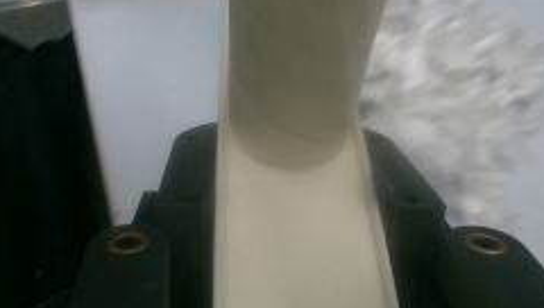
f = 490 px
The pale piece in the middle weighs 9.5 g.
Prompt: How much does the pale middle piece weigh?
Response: 9.5 g

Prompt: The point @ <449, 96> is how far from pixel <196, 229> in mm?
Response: 197 millimeters

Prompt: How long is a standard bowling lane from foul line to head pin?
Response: It is 60 feet, or about 18.3 metres, long.

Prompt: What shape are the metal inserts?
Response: Round rings

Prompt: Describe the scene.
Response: A close, blurry view shows a pale cream piece with raised edges running up the middle, with a rounded, curved surface at its upper end. Dark gripper parts with brass-coloured rings sit on both sides. Behind them are a plain pale surface, a dark area at the left and a mottled grey and white patch at the right.

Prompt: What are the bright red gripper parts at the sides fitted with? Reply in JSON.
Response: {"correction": "the gripper parts are black, not bright red", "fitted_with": "brass-coloured rings"}

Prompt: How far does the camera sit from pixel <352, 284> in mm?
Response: 76 millimeters

